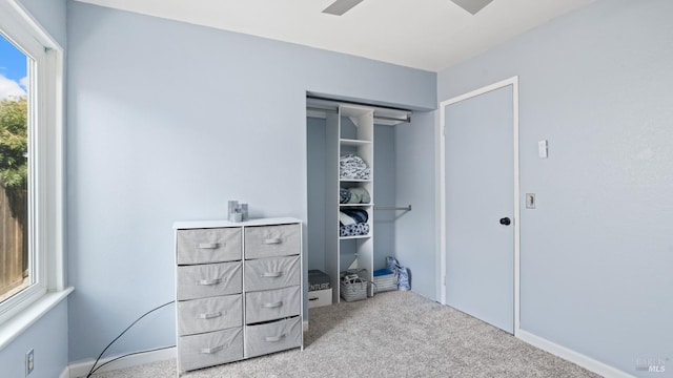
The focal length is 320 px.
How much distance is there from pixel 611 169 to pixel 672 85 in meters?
0.52

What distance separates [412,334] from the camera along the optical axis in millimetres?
2617

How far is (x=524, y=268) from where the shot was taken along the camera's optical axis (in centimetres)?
252

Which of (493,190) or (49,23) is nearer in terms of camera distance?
(49,23)

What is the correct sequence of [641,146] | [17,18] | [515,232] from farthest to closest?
1. [515,232]
2. [641,146]
3. [17,18]

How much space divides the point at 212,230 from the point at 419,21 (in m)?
2.06

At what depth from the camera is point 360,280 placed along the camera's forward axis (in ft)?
11.3

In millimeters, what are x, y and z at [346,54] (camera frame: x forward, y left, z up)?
(2893, -90, 1222)

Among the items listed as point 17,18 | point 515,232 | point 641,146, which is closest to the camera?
point 17,18

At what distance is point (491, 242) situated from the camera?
279 cm

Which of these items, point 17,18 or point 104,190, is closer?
point 17,18

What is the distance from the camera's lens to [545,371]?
2.08m

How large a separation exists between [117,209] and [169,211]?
0.31 metres

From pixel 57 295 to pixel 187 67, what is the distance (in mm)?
1666

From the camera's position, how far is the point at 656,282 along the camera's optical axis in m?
1.81

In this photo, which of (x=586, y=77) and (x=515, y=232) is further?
(x=515, y=232)

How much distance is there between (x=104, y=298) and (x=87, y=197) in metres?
0.67

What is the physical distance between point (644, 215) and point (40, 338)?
3.39 meters

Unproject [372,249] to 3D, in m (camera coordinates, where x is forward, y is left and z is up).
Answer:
(3.60, -0.41, -0.68)

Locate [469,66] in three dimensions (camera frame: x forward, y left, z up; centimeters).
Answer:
(298, -124, 114)

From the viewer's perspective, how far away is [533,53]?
244 centimetres

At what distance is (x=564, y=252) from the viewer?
2.25 m

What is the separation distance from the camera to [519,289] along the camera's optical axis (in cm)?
255
